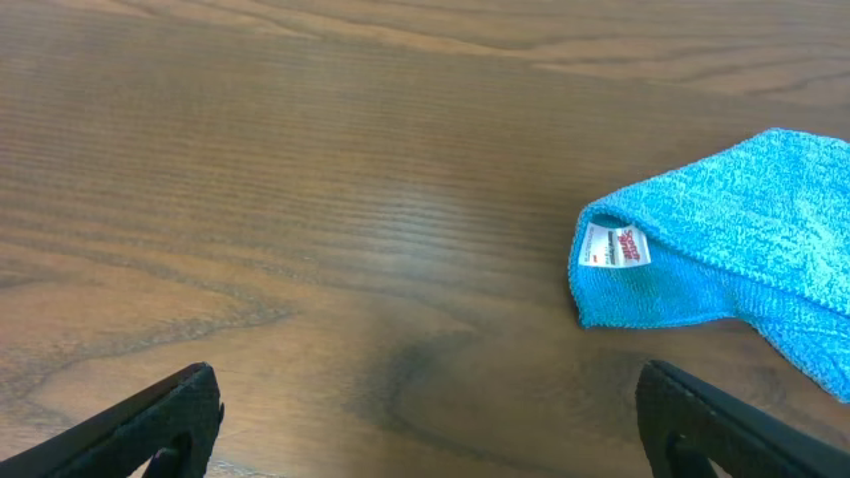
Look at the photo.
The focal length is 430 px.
Sideways distance, fingertips to the fuzzy blue top cloth @ (741, 217), in cm? No need to be exact.
Answer:
right: 15
The gripper must shift which way to line up with the white label @ (615, 247), left or right?
Answer:
right
Project the fingertip-to-fuzzy blue top cloth @ (741, 217) vector onto the approach axis: how long is it, in cm? No need to be exact. Leave out the unit.
Answer:
11
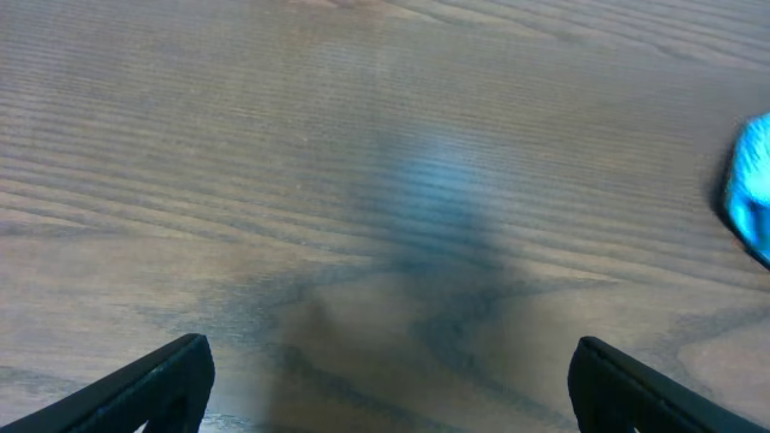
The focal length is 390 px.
Sideways distance, fingertips to the fuzzy blue top cloth @ (747, 193), in cm? No need to be exact.
Answer:
right: 21
Project the fingertip-to-fuzzy blue top cloth @ (747, 193) vector onto the approach axis: how long is it, in cm? No need to be exact. Leave out the unit.
Answer:
14
